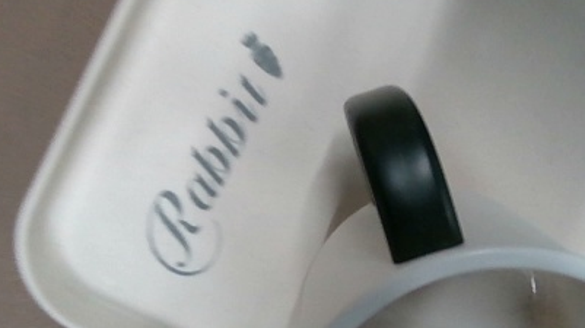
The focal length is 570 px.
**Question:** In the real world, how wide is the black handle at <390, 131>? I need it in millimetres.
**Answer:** about 15 millimetres

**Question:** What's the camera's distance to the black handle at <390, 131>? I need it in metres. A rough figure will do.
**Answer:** about 0.12 metres

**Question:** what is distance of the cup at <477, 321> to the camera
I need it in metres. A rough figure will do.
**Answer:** about 0.20 metres

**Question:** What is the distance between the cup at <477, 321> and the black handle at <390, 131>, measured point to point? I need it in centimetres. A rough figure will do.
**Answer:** about 11 centimetres

